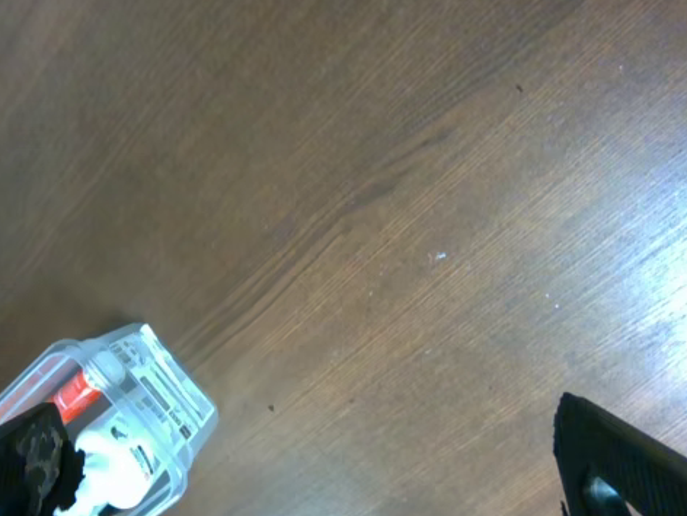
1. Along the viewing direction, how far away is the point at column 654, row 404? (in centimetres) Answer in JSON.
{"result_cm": 35.3}
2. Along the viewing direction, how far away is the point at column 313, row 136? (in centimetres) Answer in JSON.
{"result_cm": 35.2}
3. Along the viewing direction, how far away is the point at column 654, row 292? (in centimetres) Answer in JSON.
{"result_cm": 34.2}
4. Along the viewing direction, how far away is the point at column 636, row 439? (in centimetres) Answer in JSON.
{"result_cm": 7.6}
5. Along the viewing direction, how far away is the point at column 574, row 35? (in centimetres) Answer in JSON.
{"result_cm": 32.3}
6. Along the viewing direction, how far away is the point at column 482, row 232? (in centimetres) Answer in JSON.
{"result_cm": 34.8}
